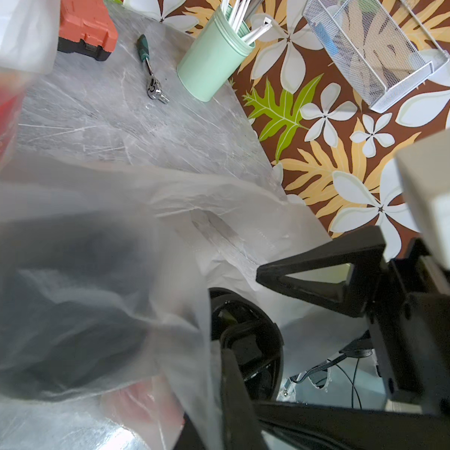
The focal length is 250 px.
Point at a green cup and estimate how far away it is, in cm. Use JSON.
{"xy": [217, 52], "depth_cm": 52.6}
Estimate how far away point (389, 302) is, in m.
0.138
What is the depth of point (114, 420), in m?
0.250
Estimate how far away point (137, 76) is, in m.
0.490
